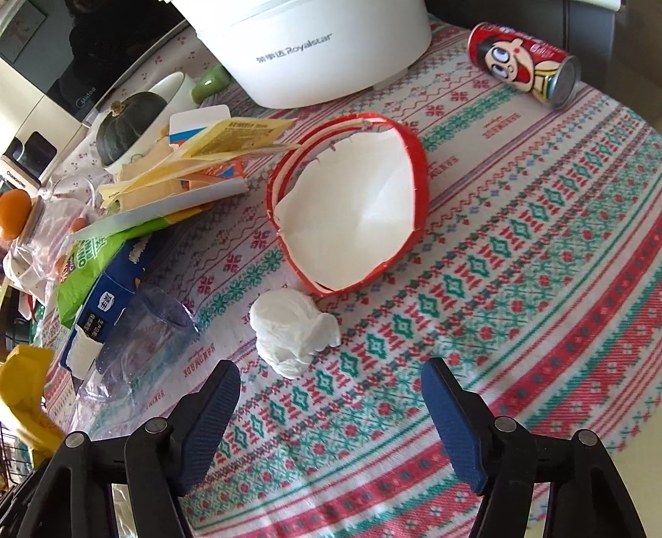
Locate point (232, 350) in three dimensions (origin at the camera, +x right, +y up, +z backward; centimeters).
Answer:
(-6.9, -4.9, -19.2)

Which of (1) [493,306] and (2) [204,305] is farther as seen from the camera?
(2) [204,305]

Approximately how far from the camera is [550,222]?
0.458 feet

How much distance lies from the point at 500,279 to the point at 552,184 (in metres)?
0.078

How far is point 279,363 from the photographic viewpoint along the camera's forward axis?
0.507ft

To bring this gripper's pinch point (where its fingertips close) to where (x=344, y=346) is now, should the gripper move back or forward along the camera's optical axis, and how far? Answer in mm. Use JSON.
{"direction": "forward", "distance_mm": 36}

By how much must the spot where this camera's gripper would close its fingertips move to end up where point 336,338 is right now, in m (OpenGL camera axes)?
(0.001, 0.003, -0.034)

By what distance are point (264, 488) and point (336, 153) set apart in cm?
24.2

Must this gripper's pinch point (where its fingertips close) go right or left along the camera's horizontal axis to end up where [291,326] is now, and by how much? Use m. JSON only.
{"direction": "left", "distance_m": 0.022}

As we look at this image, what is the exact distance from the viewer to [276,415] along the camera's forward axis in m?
0.164

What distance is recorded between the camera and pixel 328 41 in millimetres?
174

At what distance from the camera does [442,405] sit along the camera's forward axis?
0.295 ft

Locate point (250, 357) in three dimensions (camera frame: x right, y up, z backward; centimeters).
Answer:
(-5.3, -5.2, -18.5)

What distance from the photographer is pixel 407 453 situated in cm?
13.0

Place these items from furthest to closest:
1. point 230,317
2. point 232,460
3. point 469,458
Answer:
point 230,317 > point 232,460 > point 469,458

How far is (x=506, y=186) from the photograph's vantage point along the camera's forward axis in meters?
0.158

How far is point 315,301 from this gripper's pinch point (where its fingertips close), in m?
0.058

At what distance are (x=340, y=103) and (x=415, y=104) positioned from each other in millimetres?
71

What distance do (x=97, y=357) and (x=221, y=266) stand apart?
0.403 ft

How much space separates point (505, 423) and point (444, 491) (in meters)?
0.079

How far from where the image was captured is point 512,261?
0.469ft

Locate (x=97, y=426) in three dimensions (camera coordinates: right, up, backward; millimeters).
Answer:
(-274, -173, -233)

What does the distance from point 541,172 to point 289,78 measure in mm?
208

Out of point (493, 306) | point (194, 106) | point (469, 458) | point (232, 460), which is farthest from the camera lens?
point (194, 106)

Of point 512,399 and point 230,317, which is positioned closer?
point 512,399

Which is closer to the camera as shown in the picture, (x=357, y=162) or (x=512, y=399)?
(x=512, y=399)

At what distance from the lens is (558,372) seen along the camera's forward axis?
0.113m
